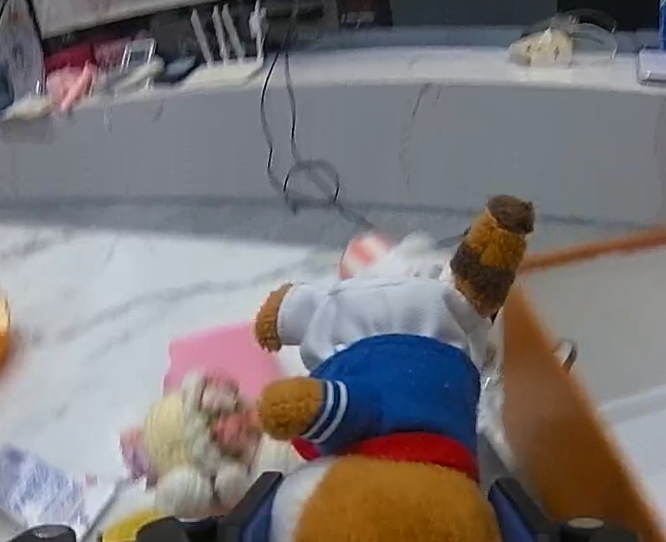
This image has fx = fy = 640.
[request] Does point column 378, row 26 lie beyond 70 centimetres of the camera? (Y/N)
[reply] Y
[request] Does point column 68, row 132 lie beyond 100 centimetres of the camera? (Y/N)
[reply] Y
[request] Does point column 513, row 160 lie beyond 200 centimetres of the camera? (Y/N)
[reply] N
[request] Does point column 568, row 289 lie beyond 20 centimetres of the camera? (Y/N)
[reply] Y
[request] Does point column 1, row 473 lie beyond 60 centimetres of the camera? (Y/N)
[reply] N
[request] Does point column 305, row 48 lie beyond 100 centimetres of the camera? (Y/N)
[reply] Y
